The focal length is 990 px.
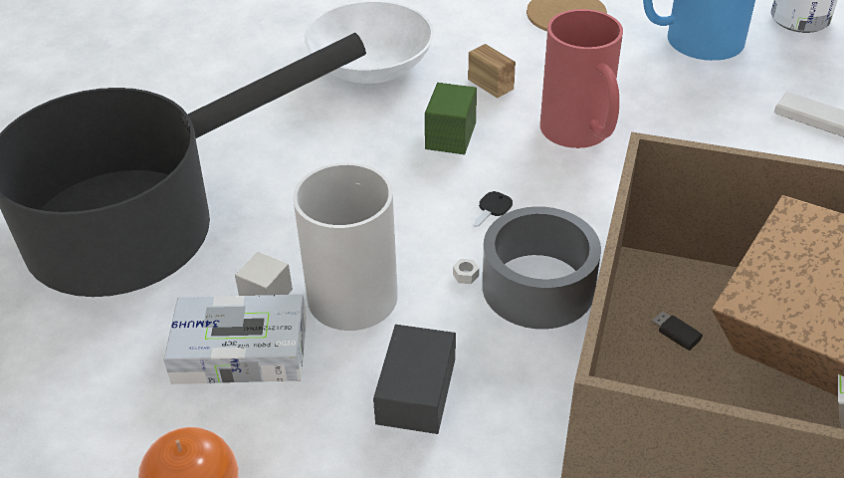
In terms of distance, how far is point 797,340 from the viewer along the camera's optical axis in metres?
0.642

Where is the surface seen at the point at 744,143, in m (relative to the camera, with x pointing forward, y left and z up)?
(0.965, -0.314, 0.092)

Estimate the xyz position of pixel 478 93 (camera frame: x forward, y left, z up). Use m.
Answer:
(1.035, -0.059, 0.152)

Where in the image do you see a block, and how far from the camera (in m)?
(264, 277), 0.800 m

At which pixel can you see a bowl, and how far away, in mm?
(379,35), 1099 mm

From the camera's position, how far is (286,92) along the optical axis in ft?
2.873

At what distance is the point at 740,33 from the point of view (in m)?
1.057

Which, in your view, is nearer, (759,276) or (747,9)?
(759,276)

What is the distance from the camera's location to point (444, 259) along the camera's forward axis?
2.809 feet

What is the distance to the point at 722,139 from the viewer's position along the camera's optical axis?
97.0cm

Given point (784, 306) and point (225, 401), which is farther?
point (225, 401)

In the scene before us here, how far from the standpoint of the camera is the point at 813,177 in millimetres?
758

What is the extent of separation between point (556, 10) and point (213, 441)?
0.693 metres

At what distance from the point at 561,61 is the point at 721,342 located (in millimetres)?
295

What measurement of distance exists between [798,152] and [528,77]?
0.927 ft

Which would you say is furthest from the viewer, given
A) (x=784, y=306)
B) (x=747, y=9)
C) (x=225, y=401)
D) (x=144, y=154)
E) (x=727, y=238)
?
(x=747, y=9)

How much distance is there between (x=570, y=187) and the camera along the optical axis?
92.2 cm

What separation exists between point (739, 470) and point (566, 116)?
42.1 cm

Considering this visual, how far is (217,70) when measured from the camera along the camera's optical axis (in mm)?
1074
